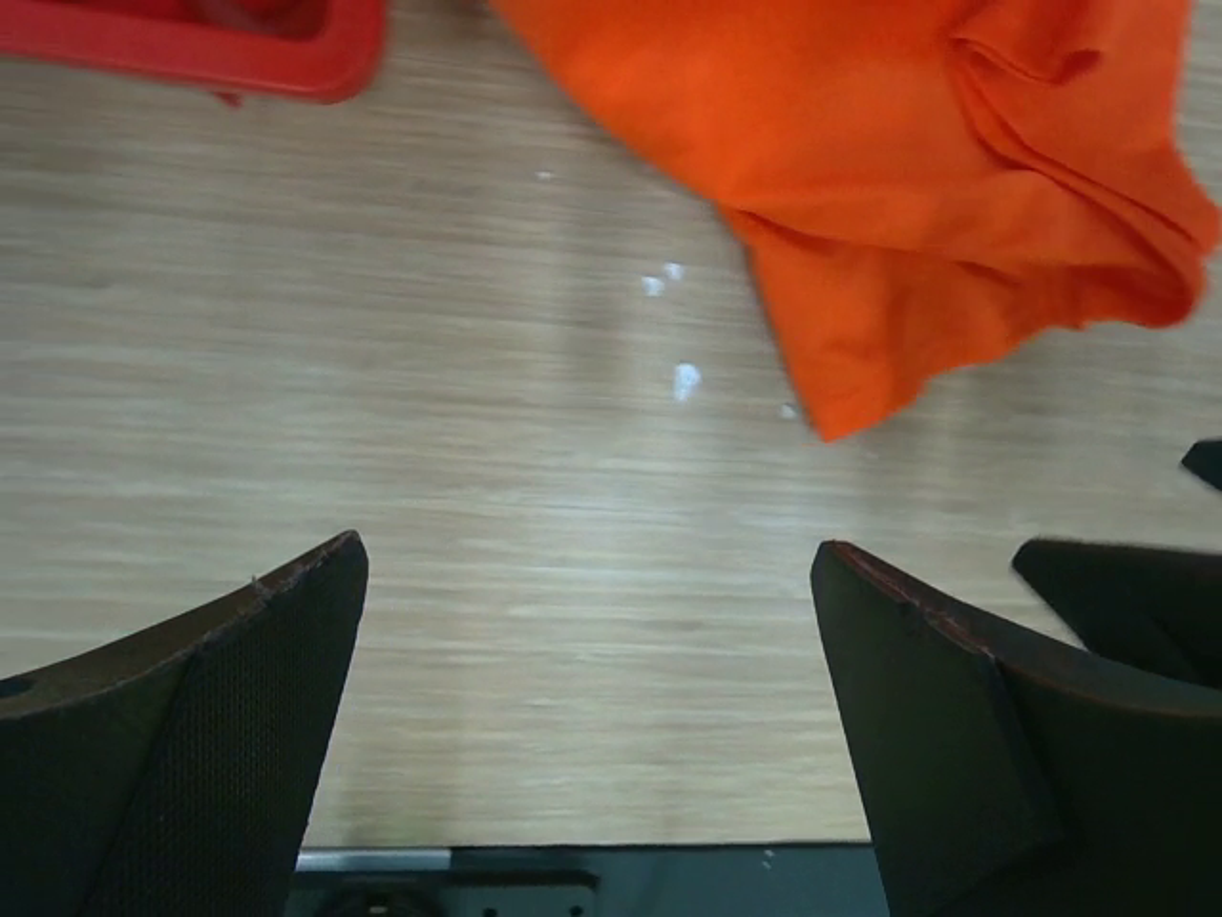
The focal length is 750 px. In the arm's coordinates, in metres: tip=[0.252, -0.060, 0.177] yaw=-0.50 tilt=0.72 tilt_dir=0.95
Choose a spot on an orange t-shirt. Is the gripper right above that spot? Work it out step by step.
Orange t-shirt: at (948, 180)
Where the gripper would land: (554, 441)
Offset right in the image ≈ 0.151 m
Offset up in the image ≈ 0.104 m
Image right, in the arm's axes = (cos(yaw), sin(yaw)) = (cos(-0.50), sin(-0.50)) = (0.878, -0.479)
Image up, in the arm's axes = (-sin(yaw), cos(yaw)) = (0.479, 0.878)
Move = offset right × image right + offset up × image up = 0.151 × (0.878, -0.479) + 0.104 × (0.479, 0.878) = (0.182, 0.019) m
New position = tip + move = (0.252, -0.060) + (0.182, 0.019) = (0.434, -0.041) m
Length of the move = √(0.182² + 0.019²) = 0.183 m
Lined up (within 0.02 m)? 0.183 ≥ 0.02, so no
